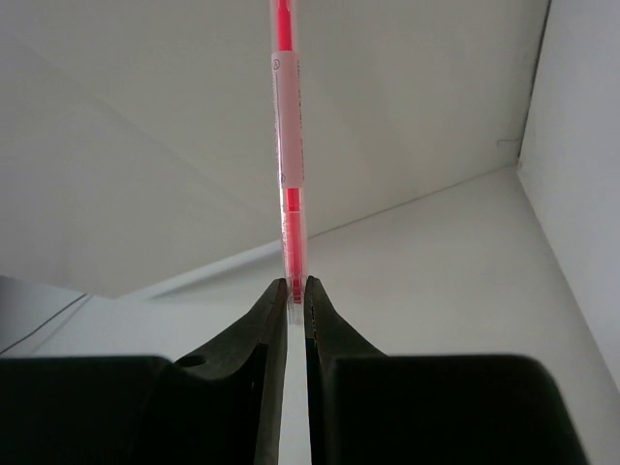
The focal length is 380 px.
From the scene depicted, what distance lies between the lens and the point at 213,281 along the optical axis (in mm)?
1092

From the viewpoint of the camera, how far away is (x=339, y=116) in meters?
0.61

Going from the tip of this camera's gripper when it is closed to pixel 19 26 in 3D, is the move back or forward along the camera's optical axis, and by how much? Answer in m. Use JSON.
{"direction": "forward", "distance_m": 0.232}

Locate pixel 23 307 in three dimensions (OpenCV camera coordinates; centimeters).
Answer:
(-124.3, 31.2, 163.2)

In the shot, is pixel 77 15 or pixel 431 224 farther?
pixel 431 224

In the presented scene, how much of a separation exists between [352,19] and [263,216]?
0.47m

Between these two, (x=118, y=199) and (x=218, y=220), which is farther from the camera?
(x=218, y=220)

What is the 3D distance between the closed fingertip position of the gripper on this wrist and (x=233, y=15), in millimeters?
388

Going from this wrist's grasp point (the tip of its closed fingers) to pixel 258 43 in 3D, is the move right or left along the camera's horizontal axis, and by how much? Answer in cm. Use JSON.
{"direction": "left", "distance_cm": 6.0}

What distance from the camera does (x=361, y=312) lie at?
907mm

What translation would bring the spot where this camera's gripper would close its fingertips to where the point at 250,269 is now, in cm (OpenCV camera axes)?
(-16.4, 7.6, 90.5)

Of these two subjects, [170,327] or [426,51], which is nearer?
[426,51]

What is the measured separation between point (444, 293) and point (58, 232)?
0.80 meters

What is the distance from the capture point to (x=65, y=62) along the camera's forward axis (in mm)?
422

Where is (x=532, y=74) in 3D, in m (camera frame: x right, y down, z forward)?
(0.347, -0.254, 0.597)

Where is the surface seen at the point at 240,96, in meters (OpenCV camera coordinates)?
(-0.098, -0.192, 0.528)

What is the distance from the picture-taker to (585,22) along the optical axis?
39.3 cm

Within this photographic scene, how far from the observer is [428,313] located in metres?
0.85

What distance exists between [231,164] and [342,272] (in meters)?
0.43

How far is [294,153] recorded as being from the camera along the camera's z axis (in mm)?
139

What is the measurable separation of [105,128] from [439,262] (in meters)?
0.70

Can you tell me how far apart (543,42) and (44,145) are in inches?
27.27

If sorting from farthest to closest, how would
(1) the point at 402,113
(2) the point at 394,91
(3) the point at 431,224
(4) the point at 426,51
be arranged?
(3) the point at 431,224 > (1) the point at 402,113 > (2) the point at 394,91 > (4) the point at 426,51

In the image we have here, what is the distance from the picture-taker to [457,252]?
0.86m

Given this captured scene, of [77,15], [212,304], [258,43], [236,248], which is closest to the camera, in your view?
[77,15]

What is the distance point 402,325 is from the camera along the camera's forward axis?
863mm

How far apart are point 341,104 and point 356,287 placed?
479 mm
